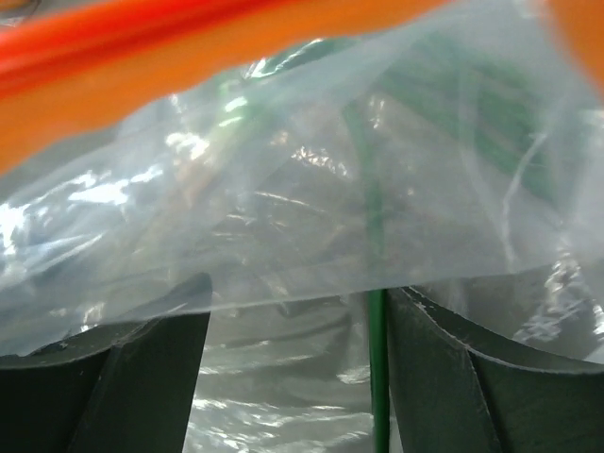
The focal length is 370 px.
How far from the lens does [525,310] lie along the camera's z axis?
0.126m

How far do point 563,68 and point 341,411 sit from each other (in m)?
0.155

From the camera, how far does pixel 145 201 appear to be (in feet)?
0.657

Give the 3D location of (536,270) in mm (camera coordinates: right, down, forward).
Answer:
(81, 14, 126)

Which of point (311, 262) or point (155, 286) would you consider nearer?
point (311, 262)

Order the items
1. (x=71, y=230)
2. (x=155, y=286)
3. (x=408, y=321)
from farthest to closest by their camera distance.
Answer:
(x=71, y=230) > (x=155, y=286) > (x=408, y=321)

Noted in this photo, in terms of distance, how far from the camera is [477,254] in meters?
0.134

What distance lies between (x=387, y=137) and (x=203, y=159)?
0.094m

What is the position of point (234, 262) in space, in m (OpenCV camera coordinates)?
(-0.031, 0.015, 0.170)

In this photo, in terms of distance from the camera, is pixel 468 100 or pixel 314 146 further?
pixel 314 146

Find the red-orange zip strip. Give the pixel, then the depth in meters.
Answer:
[142,57], 0.234 meters

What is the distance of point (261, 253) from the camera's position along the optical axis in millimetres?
166

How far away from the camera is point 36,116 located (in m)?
0.261

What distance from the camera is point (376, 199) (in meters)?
0.153

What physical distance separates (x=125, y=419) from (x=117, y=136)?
0.197 m

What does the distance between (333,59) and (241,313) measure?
0.409 feet

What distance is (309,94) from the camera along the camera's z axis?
174mm

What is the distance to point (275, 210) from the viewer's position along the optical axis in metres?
0.168
